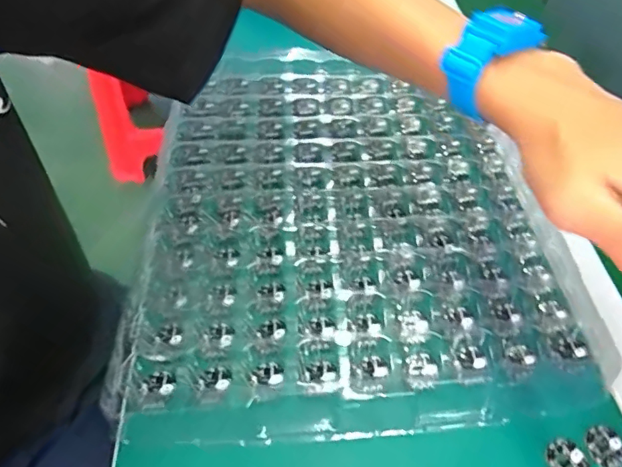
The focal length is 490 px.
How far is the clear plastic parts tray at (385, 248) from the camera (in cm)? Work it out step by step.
Opposite edges: (102, 394), (606, 394)
Physical size ~ 39.5 cm
Size in the image = 606 - 102 = 504 px
Distance = focal length * physical size / size in the image = 490 * 39.5 / 504 = 38.4 cm
